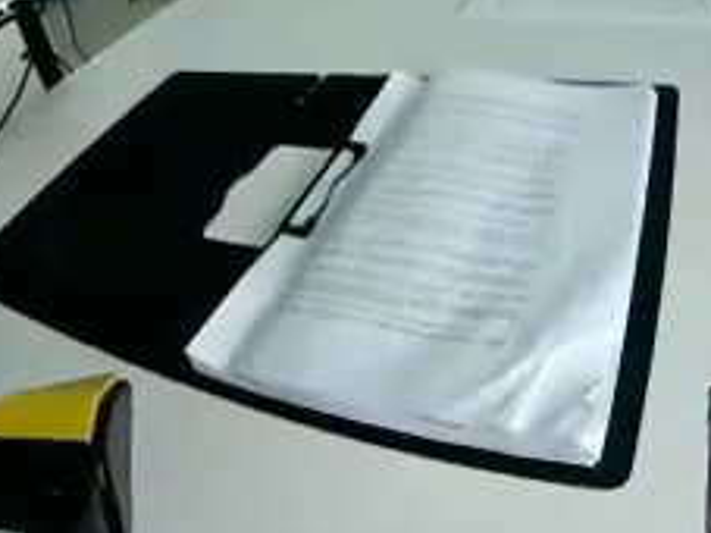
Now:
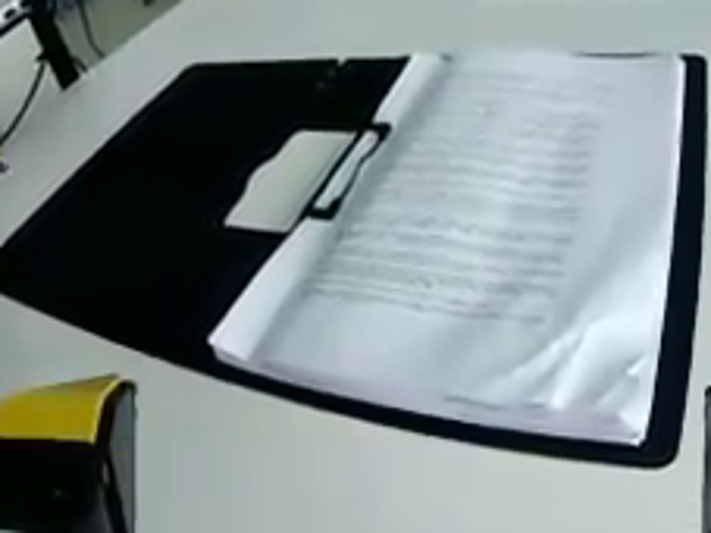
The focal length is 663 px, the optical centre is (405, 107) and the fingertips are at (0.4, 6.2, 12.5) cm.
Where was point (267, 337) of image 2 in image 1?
[242, 349]
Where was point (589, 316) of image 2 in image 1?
[549, 341]
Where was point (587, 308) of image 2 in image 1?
[548, 334]
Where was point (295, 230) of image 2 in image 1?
[272, 245]
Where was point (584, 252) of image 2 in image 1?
[548, 278]
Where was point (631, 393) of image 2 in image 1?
[587, 418]
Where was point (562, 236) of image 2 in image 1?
[528, 262]
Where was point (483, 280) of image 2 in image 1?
[451, 302]
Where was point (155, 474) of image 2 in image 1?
[135, 479]
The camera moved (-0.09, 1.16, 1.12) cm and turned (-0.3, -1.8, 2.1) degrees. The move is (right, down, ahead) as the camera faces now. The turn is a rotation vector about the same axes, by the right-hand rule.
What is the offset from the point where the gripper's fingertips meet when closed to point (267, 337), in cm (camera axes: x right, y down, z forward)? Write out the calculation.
Same point in image 1: (242, 349)
Lens distortion: too large to triangulate
Depth ≈ 31.0 cm
Right of the camera ≈ -6.9 cm
Down from the camera ≈ 11.4 cm
Offset = (right, down, depth) − fingertips = (-6.9, 11.4, 31.0) − (0.4, 6.2, 12.5) = (-7.3, 5.2, 18.5) cm
Between the fingers? no
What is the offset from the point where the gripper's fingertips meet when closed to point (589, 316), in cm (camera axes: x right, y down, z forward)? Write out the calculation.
Same point in image 1: (549, 341)
Lens distortion: too large to triangulate
Depth ≈ 27.4 cm
Right of the camera ≈ 8.1 cm
Down from the camera ≈ 9.2 cm
Offset = (right, down, depth) − fingertips = (8.1, 9.2, 27.4) − (0.4, 6.2, 12.5) = (7.7, 3.0, 14.9) cm
Between the fingers? no
